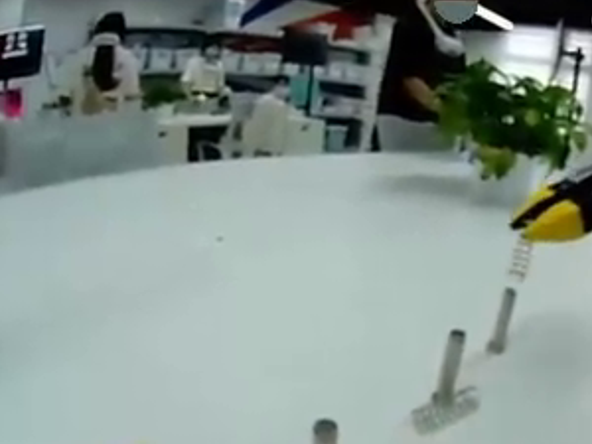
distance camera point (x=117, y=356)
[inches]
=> 12.2 inches
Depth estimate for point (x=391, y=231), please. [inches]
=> 24.9 inches
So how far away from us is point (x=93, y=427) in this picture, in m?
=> 0.233 metres
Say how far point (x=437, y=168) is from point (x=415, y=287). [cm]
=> 94.0 centimetres
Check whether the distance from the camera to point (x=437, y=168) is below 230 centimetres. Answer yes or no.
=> yes
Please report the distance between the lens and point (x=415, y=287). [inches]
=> 17.5 inches
